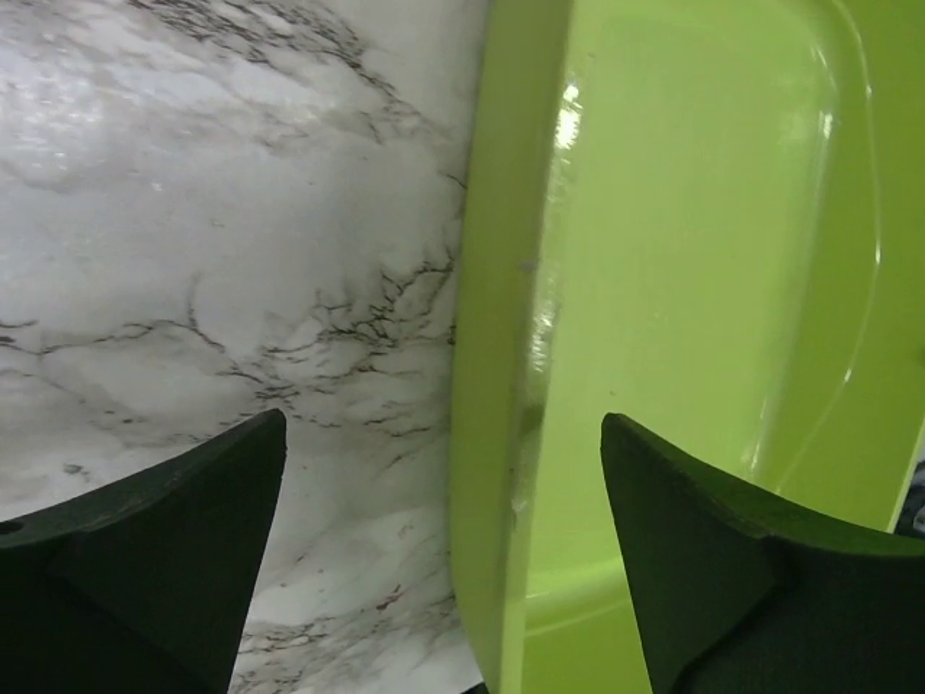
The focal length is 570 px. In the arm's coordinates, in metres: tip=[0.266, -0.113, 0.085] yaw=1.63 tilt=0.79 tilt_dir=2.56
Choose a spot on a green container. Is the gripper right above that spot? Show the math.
Green container: pixel (695, 237)
Where the gripper would land: (345, 360)
Offset right in the image ≈ 0.190 m
Offset up in the image ≈ 0.039 m
Image right, in the arm's axes = (cos(yaw), sin(yaw)) = (cos(1.63), sin(1.63)) = (-0.059, 0.998)
Image up, in the arm's axes = (-sin(yaw), cos(yaw)) = (-0.998, -0.059)
Move = offset right × image right + offset up × image up = 0.190 × (-0.059, 0.998) + 0.039 × (-0.998, -0.059) = (-0.050, 0.187) m
Goal = tip + move = (0.266, -0.113) + (-0.050, 0.187) = (0.216, 0.074) m
Distance to move = √((-0.050)² + 0.187²) = 0.194 m
Lined up (within 0.02 m)? 0.194 ≥ 0.02, so no
